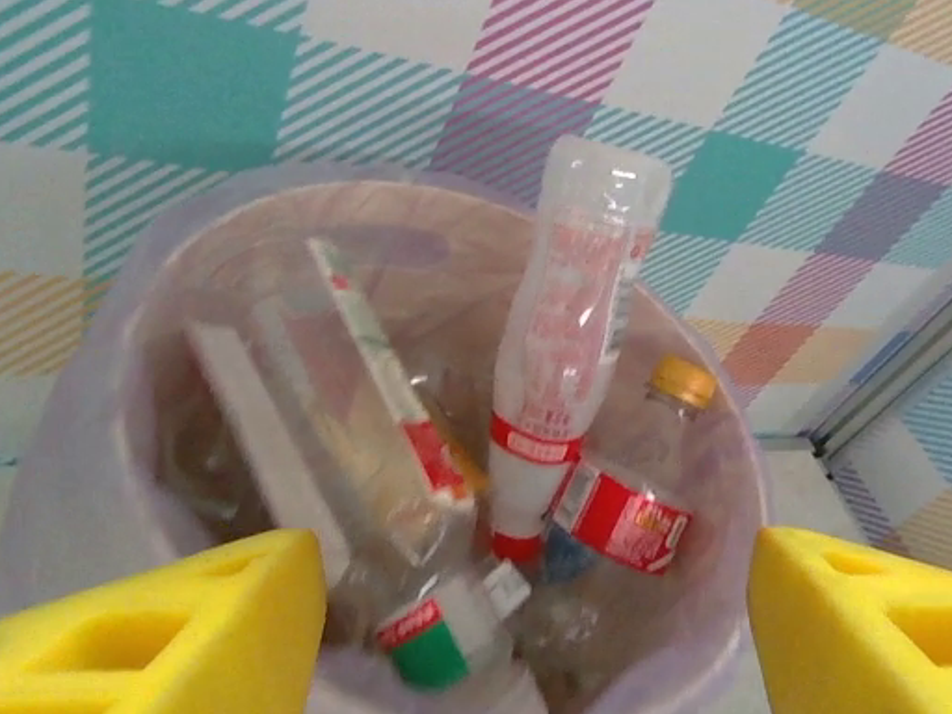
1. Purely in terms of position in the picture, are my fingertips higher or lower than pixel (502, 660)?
higher
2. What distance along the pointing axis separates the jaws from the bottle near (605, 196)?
22.0 centimeters
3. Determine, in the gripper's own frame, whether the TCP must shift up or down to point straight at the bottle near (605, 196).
down
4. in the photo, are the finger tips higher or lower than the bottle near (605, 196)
lower
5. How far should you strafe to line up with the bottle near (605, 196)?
3.1 centimeters to the right
